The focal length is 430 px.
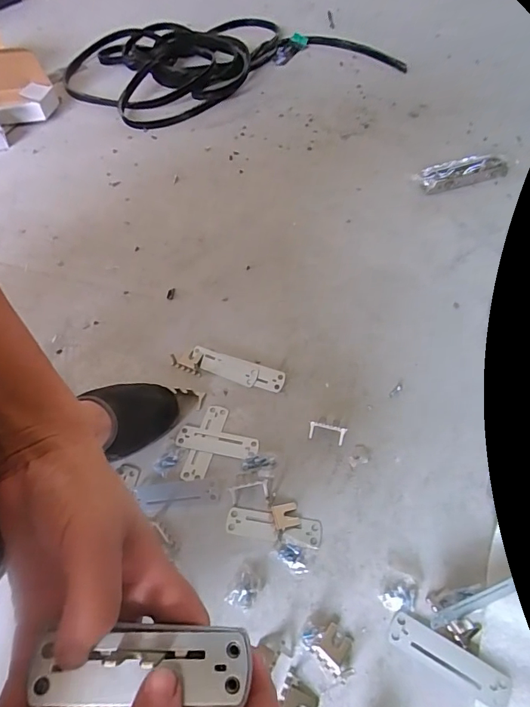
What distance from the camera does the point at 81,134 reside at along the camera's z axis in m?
0.959

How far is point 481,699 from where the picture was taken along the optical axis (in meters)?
0.342

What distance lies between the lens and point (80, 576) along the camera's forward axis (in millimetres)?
183

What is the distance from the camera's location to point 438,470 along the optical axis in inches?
18.10

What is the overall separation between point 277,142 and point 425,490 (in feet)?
2.474

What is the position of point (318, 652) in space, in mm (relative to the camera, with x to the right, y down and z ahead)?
(46, 256, 366)

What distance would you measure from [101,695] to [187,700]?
3.7 centimetres

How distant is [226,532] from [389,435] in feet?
0.683

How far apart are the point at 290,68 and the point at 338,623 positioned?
122.5cm

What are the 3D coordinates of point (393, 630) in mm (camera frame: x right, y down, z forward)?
(113, 244, 377)

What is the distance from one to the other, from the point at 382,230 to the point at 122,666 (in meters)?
0.665

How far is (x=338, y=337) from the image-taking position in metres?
0.579

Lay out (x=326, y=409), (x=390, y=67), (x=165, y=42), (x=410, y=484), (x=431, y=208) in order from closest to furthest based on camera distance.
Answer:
(x=410, y=484)
(x=326, y=409)
(x=431, y=208)
(x=390, y=67)
(x=165, y=42)

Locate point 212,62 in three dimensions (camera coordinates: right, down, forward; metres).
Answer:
(-0.129, -0.709, 1.043)

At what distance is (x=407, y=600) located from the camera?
1.270ft

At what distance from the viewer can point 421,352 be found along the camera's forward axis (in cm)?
55.7

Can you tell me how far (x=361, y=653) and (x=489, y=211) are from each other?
664 mm

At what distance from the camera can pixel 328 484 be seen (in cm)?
45.9

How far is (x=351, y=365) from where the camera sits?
54.9 centimetres

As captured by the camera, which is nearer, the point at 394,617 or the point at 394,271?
the point at 394,617

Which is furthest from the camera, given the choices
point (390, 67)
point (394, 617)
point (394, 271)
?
point (390, 67)

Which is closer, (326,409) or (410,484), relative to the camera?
(410,484)

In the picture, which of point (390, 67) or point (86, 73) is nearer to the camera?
point (390, 67)
